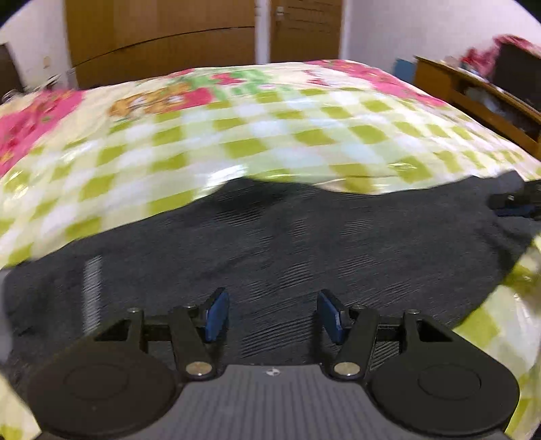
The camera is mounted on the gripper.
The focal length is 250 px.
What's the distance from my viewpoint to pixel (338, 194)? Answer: I'd say 27.6 centimetres.
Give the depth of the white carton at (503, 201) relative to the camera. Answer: I can't answer that: there isn't a white carton in the photo.
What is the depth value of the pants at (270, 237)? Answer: Looks like 22.7 centimetres.
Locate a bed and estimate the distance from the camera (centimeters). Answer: (236, 135), 37.5 centimetres
